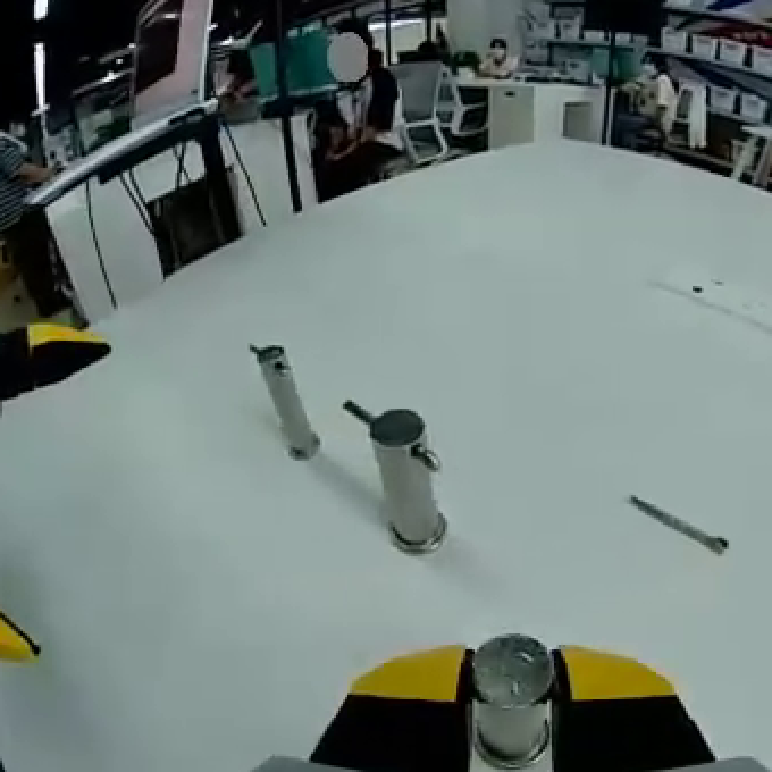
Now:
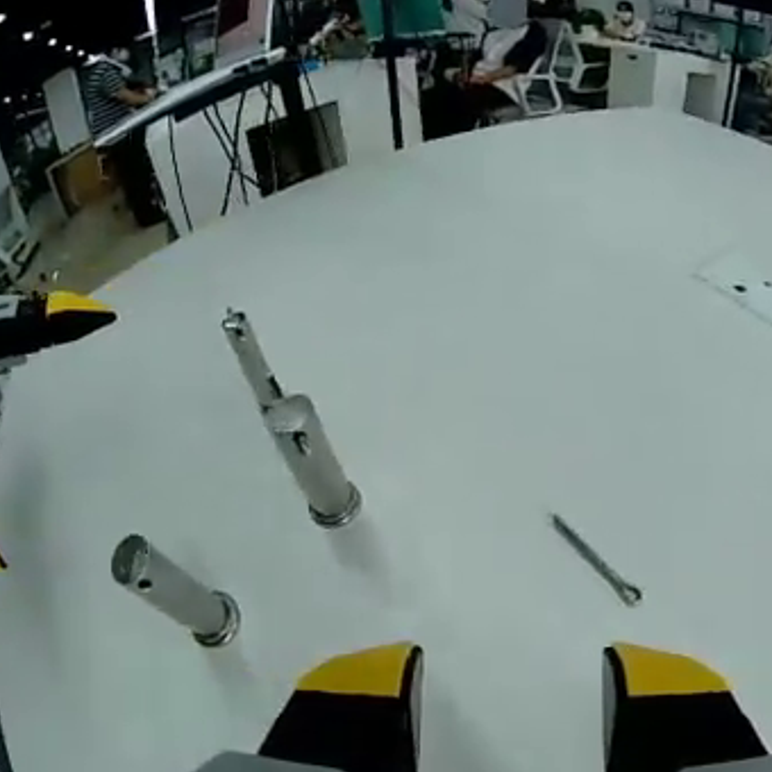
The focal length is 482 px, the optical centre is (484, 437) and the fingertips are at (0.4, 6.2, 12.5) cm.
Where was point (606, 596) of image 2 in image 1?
[696, 552]
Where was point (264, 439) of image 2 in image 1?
[303, 480]
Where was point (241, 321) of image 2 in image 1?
[280, 354]
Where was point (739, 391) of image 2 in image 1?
[729, 373]
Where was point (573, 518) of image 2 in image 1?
[648, 497]
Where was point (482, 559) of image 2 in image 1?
[581, 547]
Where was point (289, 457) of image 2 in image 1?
[365, 486]
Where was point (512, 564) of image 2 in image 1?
[608, 545]
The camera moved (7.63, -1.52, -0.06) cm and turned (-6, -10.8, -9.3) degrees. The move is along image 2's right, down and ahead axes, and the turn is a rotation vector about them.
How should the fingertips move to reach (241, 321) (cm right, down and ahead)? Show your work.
Match in image 1: (280, 354)
Lens distortion: too large to triangulate
Depth by eye ≈ 21.4 cm
Right of the camera ≈ -12.2 cm
Down from the camera ≈ -5.8 cm
Offset = (right, down, depth) − fingertips = (-12.2, -5.8, 21.4) − (0.4, 6.2, 12.5) = (-12.6, -12.0, 8.9) cm
Between the fingers? no
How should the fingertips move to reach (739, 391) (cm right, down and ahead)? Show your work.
Match in image 1: (729, 373)
Lens distortion: large, but it mostly cancels out here
Without the rotation = (729, 373) rotated by (6, 10.8, 9.3) degrees = (876, 364)
Shift in x = 876 − 739 = 137 px
Pixels from centre = 876 − 484 = 392 px
Depth = (focal length × move right − pixels from centre × move ahead) ÷ shift = (482 × 7.63 − 392 × (-0.06)) ÷ 137 = (3677.66 − (-23.52)) ÷ 137 = 3701.18 ÷ 137 = 27.0 cm
Right of the camera ≈ 15.9 cm
Down from the camera ≈ -2.8 cm
Offset = (right, down, depth) − fingertips = (15.9, -2.8, 27.0) − (0.4, 6.2, 12.5) = (15.5, -9.0, 14.5) cm
Between the fingers? no
